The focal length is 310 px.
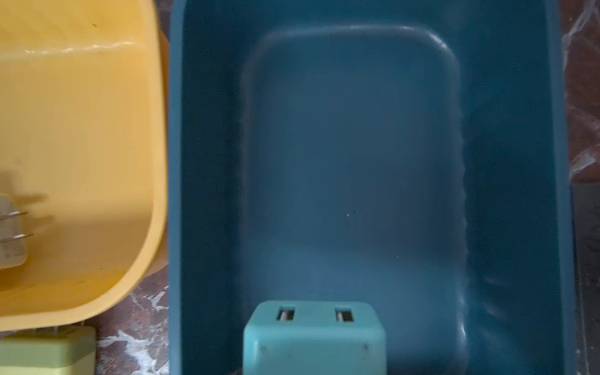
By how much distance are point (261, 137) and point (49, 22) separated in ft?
0.448

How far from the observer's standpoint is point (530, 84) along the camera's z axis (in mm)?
137

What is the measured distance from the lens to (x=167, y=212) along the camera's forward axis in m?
0.131

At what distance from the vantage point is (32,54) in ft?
0.686

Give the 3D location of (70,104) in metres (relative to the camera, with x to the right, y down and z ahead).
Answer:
(-0.145, -0.048, 0.205)

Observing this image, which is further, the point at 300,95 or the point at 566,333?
the point at 300,95

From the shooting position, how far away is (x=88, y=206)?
0.197 metres

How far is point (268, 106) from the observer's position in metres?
0.196

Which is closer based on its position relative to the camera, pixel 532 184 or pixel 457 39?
pixel 532 184

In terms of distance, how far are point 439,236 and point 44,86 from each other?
0.263 m

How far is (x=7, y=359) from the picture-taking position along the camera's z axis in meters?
0.168

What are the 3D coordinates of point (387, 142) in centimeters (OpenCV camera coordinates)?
(5.4, -2.5, 19.0)

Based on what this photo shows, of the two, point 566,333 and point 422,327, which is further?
point 422,327

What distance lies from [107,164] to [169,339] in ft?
0.404

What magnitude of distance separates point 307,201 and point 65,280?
154mm

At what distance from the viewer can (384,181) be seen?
188 mm

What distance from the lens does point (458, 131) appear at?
0.613 ft
